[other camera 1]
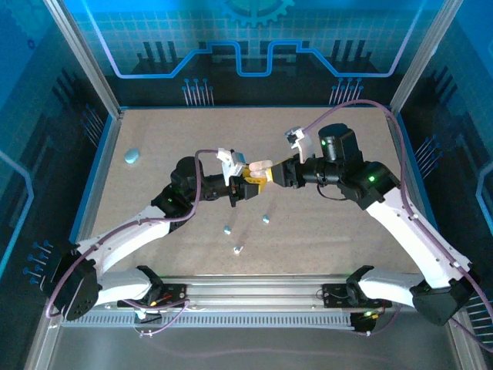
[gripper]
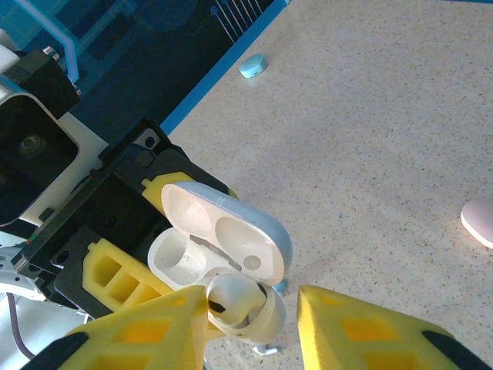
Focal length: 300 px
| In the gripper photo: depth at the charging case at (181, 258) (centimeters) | 12.2 |
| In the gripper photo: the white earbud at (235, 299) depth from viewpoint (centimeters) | 9.1 |
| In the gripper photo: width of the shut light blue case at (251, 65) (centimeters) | 6.0 |
